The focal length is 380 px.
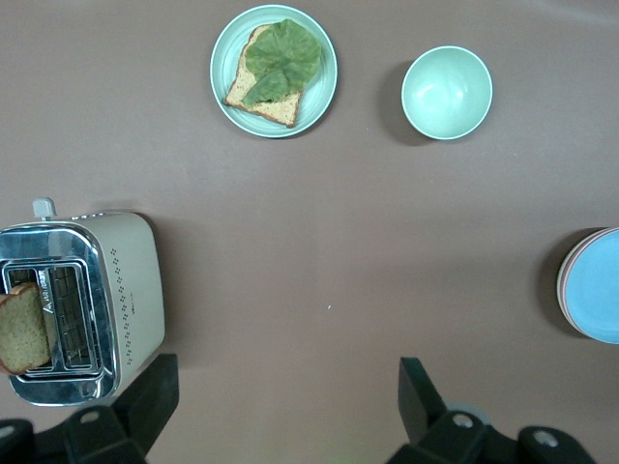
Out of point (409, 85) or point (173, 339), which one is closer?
point (409, 85)

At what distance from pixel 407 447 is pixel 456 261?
598 millimetres

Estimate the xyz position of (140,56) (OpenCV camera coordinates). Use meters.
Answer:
(-0.280, -0.293, 0.605)

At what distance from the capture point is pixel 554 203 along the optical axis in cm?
62.8

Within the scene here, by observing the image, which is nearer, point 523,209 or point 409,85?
point 409,85

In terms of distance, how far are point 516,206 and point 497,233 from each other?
55 millimetres

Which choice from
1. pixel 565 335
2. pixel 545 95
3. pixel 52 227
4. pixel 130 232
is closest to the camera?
pixel 52 227

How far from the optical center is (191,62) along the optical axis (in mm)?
606

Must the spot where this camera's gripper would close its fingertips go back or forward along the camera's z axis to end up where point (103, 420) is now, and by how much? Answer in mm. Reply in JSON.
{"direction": "back", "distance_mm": 58}

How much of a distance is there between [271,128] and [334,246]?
0.223 meters

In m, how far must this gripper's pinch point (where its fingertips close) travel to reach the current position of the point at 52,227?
0.451

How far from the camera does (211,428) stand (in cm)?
69.8

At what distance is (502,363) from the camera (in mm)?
670

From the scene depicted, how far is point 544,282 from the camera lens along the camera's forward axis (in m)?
0.648

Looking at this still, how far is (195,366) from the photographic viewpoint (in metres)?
0.680

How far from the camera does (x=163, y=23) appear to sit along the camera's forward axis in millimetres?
598

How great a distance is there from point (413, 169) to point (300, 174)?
0.619 ft

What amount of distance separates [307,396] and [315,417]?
0.044m

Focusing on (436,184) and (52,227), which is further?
(436,184)

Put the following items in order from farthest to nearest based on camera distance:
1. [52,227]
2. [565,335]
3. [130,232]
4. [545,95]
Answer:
[565,335] → [545,95] → [130,232] → [52,227]

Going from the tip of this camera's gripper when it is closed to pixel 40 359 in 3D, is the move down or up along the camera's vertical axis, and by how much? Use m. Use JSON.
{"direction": "down", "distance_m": 0.100}

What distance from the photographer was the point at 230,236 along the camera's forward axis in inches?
25.41

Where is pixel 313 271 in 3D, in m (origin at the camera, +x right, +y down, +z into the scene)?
(0.002, 0.061, 0.652)

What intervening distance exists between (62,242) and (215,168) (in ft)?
0.825

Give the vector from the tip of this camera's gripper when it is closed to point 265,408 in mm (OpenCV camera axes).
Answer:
(-77, 256, 525)

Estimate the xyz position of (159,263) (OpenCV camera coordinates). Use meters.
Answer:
(-0.268, 0.048, 0.653)

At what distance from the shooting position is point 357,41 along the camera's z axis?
597 mm
